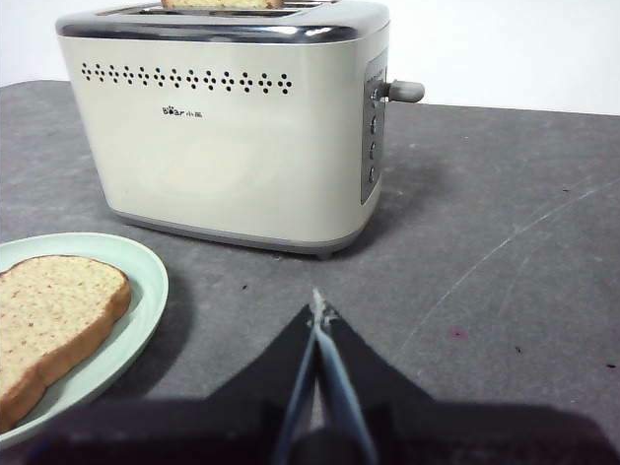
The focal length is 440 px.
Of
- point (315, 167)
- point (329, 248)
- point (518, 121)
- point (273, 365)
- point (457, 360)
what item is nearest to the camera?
point (273, 365)

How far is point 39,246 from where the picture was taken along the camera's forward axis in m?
0.36

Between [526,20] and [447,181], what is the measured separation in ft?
1.02

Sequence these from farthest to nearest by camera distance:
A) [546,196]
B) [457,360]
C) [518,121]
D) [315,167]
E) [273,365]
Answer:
[518,121] > [546,196] > [315,167] > [457,360] > [273,365]

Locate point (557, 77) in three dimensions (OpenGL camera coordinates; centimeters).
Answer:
(35.8, 22.5, -63.8)

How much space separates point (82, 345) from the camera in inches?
10.86

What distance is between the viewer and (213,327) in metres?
0.31

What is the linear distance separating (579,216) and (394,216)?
0.557ft

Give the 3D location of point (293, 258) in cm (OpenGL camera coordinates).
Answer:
(-1.4, -2.2, -37.2)

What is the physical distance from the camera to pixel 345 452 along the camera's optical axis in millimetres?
87

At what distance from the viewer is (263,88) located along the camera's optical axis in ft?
0.95

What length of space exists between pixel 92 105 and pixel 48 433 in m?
0.34

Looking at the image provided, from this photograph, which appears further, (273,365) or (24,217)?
(24,217)

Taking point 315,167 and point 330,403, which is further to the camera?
point 315,167

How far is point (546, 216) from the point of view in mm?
414

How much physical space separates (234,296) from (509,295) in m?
0.20

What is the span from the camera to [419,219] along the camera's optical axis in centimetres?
41.8

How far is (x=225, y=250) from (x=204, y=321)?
8.7 centimetres

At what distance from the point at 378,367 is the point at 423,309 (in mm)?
234

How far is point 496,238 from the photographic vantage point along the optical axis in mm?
385

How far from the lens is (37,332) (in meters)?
0.28

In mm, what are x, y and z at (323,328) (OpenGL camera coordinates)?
(3, -24, -111)

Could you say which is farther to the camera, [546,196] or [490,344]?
[546,196]
